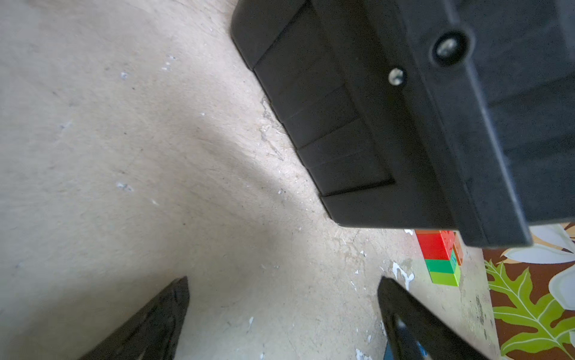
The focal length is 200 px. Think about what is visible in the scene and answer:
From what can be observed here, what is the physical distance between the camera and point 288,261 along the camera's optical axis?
14.2 cm

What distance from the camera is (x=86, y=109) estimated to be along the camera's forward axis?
8.9cm

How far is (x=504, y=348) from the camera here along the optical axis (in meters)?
0.548

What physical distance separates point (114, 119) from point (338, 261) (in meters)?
0.178

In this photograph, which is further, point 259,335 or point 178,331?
point 259,335

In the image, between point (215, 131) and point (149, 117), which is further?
point (215, 131)

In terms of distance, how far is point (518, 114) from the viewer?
7.7 centimetres

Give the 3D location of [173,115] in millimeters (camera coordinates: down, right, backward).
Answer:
(-32, -62, -112)

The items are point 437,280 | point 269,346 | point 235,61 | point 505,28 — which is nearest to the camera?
point 505,28

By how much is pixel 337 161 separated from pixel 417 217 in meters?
0.059

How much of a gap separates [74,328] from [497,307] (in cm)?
92.7

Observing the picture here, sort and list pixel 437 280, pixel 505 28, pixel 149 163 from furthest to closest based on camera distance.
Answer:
pixel 437 280 > pixel 149 163 > pixel 505 28

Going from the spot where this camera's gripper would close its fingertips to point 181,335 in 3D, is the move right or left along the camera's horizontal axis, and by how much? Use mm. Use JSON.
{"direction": "left", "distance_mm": 49}

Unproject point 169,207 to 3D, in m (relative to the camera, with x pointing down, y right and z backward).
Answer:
(0.014, -0.059, -0.102)

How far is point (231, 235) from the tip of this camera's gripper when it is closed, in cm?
4.4

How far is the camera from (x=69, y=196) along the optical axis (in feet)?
0.263

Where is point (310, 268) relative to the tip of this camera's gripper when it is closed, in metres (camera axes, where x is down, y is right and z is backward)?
(0.015, 0.019, -0.059)

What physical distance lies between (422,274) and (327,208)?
223mm

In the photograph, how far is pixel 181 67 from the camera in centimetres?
12.1

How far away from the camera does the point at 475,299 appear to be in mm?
448

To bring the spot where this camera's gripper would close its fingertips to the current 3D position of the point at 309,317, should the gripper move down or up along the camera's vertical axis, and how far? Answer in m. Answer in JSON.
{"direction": "down", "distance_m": 0.044}

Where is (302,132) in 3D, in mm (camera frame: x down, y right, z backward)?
(-31, 13, -151)

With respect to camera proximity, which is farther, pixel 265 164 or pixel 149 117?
pixel 265 164

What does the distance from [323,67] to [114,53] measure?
0.108 meters

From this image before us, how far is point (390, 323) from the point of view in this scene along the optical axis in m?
0.089

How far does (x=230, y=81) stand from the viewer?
142 mm

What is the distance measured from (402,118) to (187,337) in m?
0.144
